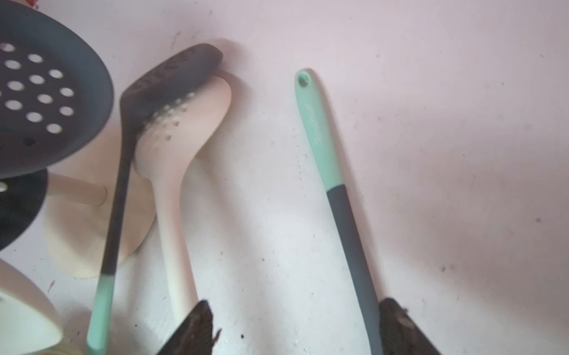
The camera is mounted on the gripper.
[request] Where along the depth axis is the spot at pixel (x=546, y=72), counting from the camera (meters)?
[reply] I'd say 0.193 meters.
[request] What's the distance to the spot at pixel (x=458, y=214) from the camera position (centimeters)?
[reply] It's roughly 19.0 centimeters from the lens.
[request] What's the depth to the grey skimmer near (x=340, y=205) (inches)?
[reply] It's about 8.1 inches away.
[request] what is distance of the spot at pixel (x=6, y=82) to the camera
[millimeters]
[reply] About 153 millimeters from the camera.
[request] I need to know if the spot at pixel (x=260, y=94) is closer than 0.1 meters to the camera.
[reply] Nope
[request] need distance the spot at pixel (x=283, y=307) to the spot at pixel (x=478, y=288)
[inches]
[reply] 5.1 inches or so.
